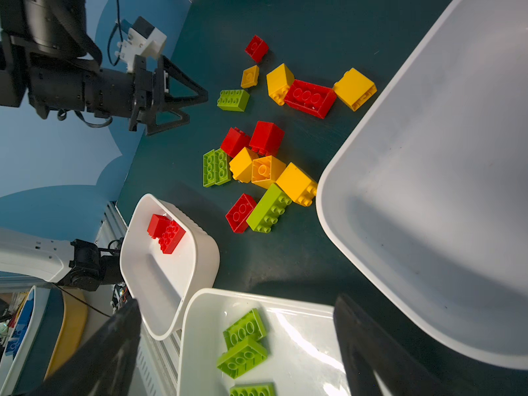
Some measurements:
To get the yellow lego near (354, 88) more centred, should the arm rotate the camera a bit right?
yes
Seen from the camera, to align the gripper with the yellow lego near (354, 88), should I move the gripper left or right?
right
